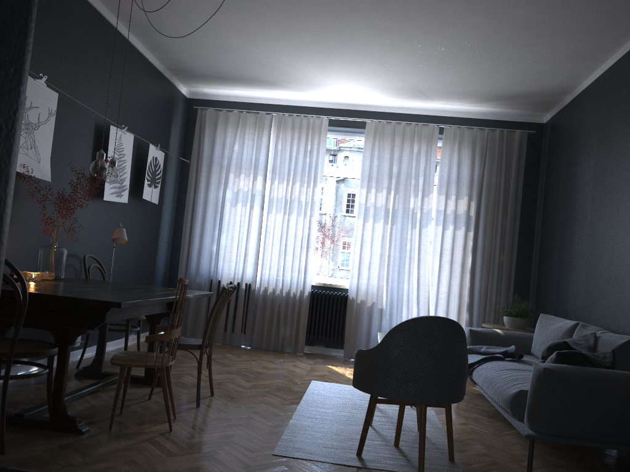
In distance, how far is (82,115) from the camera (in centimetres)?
447

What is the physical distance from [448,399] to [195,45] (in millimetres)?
4055

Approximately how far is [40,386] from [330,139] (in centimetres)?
435

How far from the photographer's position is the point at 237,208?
650 centimetres

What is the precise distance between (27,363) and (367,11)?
132 inches

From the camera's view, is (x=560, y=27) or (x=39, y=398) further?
(x=560, y=27)

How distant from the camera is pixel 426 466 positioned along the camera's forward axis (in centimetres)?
289

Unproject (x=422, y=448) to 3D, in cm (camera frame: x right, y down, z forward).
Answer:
(55, 104, 279)

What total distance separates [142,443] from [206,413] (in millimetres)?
684

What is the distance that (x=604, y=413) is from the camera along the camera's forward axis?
2855mm

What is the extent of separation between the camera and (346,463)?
282 cm

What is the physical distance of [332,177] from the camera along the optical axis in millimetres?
6765

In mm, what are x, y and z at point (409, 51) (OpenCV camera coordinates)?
(840, -1721, 4851)

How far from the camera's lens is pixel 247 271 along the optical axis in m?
6.44

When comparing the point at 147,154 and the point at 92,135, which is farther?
the point at 147,154

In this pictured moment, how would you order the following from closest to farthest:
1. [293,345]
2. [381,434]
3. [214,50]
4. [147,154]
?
[381,434]
[214,50]
[147,154]
[293,345]

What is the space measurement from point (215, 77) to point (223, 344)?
10.0ft

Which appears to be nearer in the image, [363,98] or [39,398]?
[39,398]

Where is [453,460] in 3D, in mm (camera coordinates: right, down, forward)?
(765, 1198, 3023)

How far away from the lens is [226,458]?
2.73 meters

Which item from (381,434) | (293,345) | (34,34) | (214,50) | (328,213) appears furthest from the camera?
(328,213)

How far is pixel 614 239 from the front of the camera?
422 cm

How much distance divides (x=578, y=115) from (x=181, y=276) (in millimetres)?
4605
